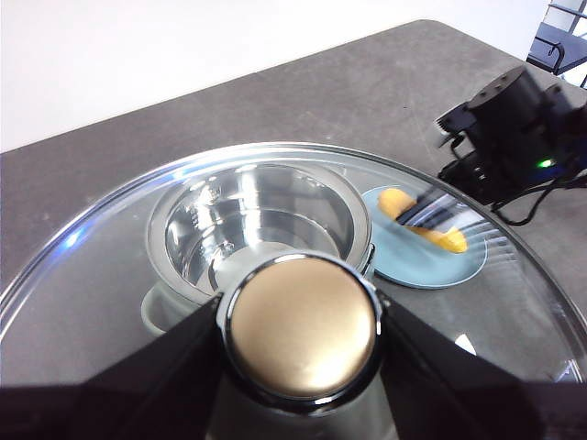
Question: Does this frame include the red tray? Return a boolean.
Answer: False

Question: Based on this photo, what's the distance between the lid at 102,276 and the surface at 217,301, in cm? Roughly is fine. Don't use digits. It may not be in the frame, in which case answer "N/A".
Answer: Fifty centimetres

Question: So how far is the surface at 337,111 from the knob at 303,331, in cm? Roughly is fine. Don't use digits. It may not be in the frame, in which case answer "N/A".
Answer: Seventy-seven centimetres

